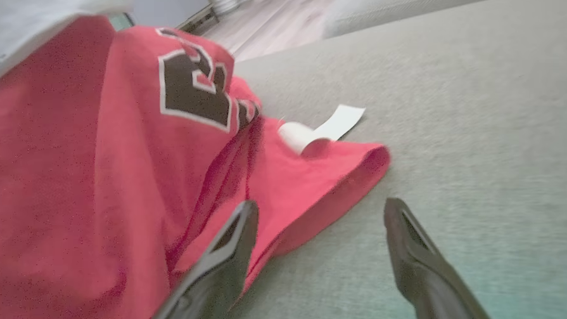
What's the depth of the garment located at [100, 184] in this frame?
Answer:
14.3 centimetres
Any idea how far point [289, 195] is from the garment located at [100, 184]?
Answer:
8.9 centimetres
Does point [536, 295] sit beyond the 8 centimetres mark from the camera?
Answer:
yes
Find the depth of point [326, 172].
Answer:
17.0 centimetres
How much extra distance from the camera does point [557, 2] have compared with point [502, 70]?
Answer:
5.3 centimetres
Say the depth of point [289, 195].
Answer:
17.3 centimetres
depth from camera for point [63, 112]
Answer:
15.7 centimetres
